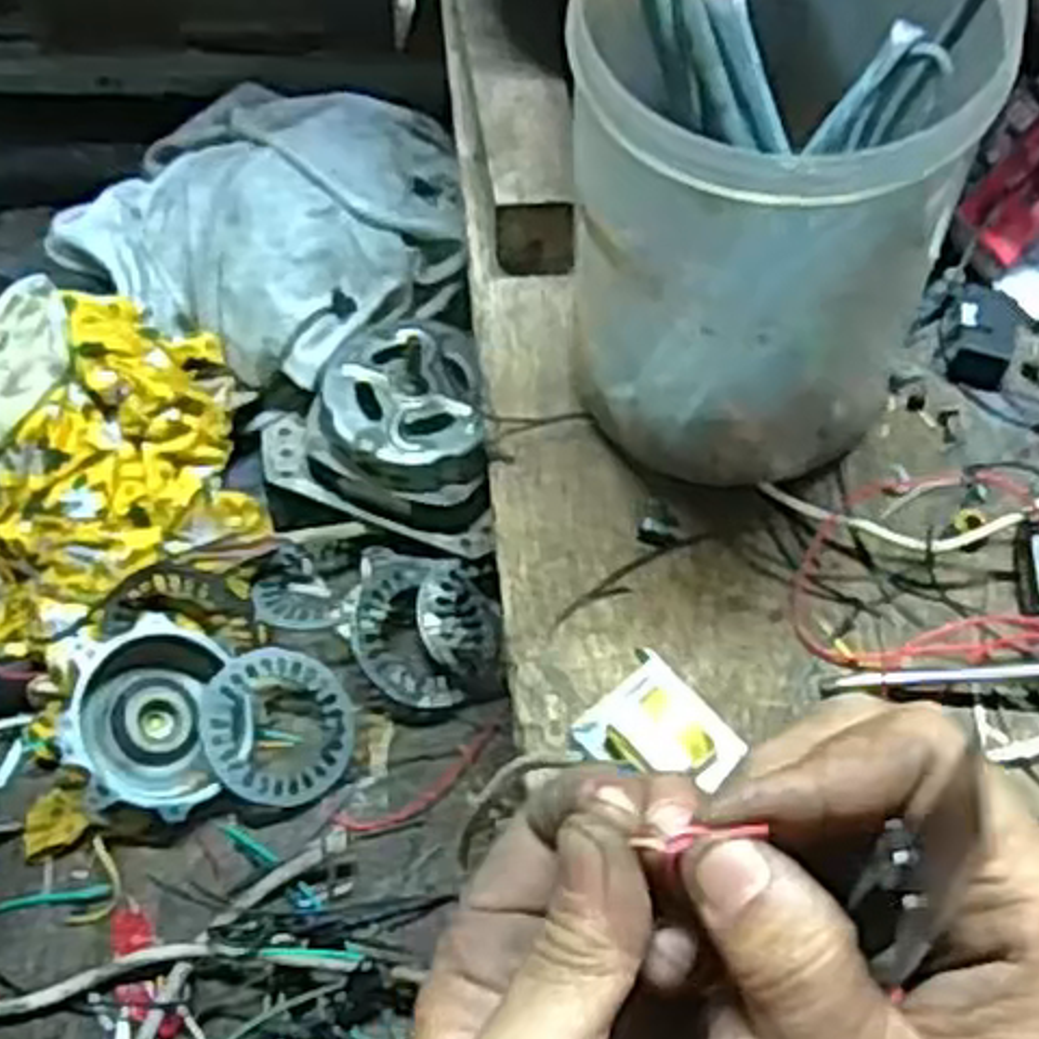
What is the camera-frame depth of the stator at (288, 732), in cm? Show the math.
Edges: (277, 645), (277, 820)
True span across the view ≈ 10.6 cm
Span in the image = 820 - 645 = 175 px
Focal length ≈ 1420 px
Depth = focal length * true span / span in the image = 1420 * 10.6 / 175 = 86.0 cm
